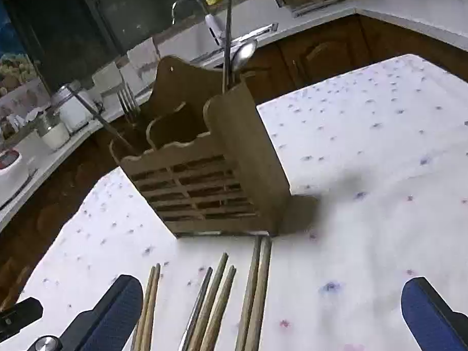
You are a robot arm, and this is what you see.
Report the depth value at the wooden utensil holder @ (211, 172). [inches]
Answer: The wooden utensil holder @ (211, 172) sits about 10.4 in away.
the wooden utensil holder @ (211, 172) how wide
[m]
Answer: Roughly 0.151 m.
